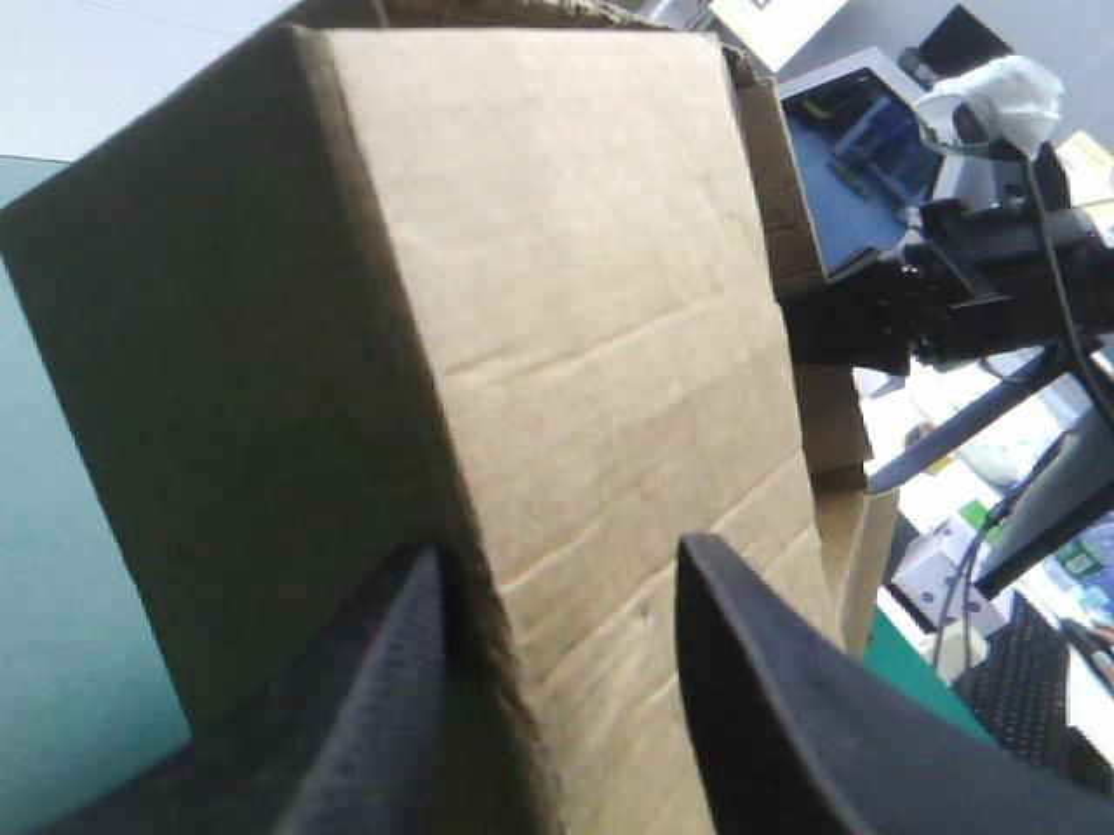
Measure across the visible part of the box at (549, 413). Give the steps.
Actual size ≈ 15.9 cm
Edges: (112, 525), (787, 353)
Size in the image = √((787 - 112)² + (525 - 353)²) = 697 px
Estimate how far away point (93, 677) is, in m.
0.383
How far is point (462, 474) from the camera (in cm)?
11.5
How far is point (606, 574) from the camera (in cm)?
14.2
